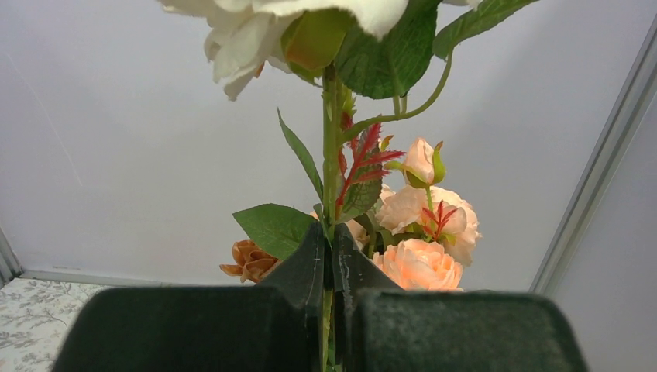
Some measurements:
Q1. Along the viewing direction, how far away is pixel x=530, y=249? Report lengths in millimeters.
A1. Pixel x=530, y=249 lies at roughly 688 millimetres from the camera.

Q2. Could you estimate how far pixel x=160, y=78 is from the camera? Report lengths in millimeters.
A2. Pixel x=160, y=78 lies at roughly 559 millimetres from the camera.

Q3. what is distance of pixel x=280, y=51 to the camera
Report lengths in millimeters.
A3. From where the picture was taken, pixel x=280, y=51 is about 90 millimetres away.

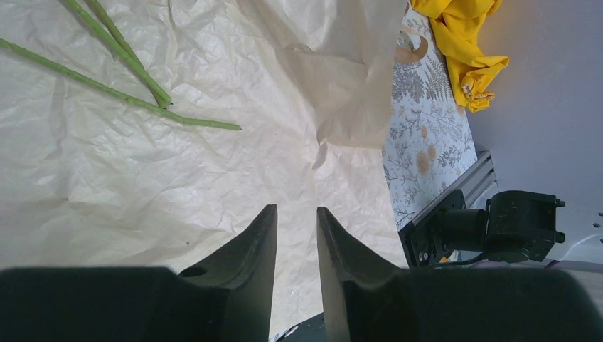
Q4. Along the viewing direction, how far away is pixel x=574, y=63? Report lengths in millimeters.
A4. Pixel x=574, y=63 lies at roughly 552 millimetres from the camera.

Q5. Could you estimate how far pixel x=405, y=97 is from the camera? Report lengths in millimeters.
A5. Pixel x=405, y=97 lies at roughly 476 millimetres from the camera.

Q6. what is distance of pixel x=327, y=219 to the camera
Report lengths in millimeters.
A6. From where the picture was taken, pixel x=327, y=219 is about 124 millimetres away.

